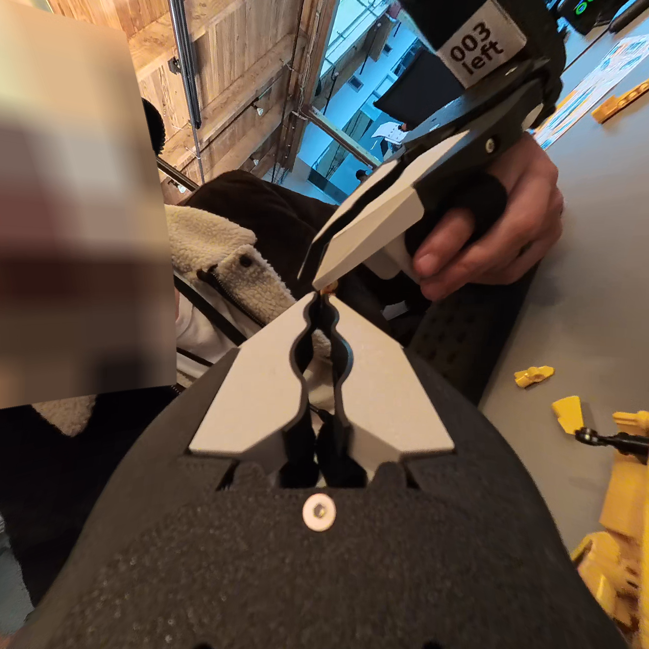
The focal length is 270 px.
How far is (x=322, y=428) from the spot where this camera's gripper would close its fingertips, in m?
0.23

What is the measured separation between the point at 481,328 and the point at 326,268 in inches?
6.69

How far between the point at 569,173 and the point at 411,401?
0.37 m

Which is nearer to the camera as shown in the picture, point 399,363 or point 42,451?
point 399,363

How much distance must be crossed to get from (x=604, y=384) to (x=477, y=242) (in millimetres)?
105

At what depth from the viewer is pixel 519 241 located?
0.15 m

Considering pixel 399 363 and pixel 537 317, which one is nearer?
pixel 399 363

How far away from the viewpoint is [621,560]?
0.271 ft

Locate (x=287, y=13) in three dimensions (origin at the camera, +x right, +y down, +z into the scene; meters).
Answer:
(-0.572, -4.766, 4.171)

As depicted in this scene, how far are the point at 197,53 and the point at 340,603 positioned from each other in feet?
15.76

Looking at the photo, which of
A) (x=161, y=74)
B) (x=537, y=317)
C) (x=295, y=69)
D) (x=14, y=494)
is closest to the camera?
(x=537, y=317)

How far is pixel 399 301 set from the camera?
0.45 meters

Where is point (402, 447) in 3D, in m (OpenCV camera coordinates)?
(0.018, 0.029, 0.064)

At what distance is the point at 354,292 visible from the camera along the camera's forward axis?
15.31 inches

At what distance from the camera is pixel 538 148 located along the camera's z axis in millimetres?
150

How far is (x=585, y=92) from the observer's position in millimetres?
366

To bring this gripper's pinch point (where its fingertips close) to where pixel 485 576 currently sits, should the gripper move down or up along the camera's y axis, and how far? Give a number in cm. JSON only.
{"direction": "down", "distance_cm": 5.4}

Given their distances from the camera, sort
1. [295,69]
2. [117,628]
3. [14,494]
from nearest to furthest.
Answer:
[117,628] < [14,494] < [295,69]

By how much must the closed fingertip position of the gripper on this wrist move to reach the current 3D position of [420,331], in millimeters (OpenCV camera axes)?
(110, 23, 156)

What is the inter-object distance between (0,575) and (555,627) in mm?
4637

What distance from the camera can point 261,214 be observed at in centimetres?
35.5

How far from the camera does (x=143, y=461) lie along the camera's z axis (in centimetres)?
6.2

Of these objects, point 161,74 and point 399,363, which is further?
point 161,74

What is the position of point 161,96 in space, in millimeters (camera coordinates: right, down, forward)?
(-1922, -2692, 3216)

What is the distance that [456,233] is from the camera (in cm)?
13.9

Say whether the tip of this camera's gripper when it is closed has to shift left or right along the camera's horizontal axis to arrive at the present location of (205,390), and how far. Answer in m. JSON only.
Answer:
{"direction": "left", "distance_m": 0.034}

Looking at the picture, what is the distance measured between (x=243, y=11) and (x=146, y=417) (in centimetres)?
523.3
